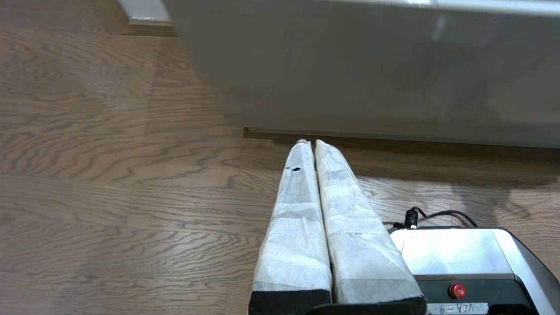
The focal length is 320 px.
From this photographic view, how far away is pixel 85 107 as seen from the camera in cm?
101.3

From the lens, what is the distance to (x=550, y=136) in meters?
0.831

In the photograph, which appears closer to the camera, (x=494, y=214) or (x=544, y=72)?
(x=544, y=72)

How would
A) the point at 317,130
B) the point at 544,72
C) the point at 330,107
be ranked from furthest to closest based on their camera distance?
the point at 317,130
the point at 330,107
the point at 544,72

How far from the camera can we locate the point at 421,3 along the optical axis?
0.457 m

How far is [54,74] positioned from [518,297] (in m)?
1.398

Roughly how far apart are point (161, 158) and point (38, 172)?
36.6 cm

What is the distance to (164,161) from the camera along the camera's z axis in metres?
0.971

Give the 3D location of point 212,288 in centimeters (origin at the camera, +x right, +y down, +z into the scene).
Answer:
(-18.7, 36.4, 87.3)

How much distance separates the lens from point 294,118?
840 mm

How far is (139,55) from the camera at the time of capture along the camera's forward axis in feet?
3.515

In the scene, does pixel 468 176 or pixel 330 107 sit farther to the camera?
pixel 468 176

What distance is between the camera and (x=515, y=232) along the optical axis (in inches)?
35.45

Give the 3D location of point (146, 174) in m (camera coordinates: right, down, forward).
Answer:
(-0.401, 0.051, 0.959)

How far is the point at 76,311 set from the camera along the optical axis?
865 millimetres

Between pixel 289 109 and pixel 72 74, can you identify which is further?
pixel 72 74

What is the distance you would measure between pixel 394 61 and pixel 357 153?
420 millimetres

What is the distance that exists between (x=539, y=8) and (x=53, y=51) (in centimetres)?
129.2

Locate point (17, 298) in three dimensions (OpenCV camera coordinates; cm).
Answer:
(-73.6, 39.7, 87.6)

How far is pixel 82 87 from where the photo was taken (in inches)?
40.67

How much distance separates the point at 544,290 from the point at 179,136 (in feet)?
3.225

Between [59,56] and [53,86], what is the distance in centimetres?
10.9

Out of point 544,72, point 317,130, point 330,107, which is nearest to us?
point 544,72
